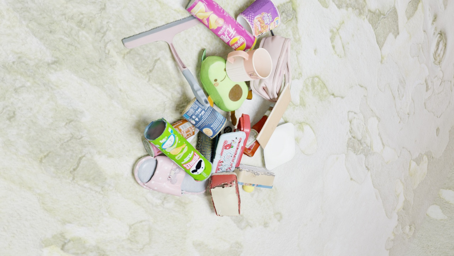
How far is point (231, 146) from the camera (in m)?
0.96
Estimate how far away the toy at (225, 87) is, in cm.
99.1
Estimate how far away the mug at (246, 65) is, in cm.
90.3
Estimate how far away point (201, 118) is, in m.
0.89
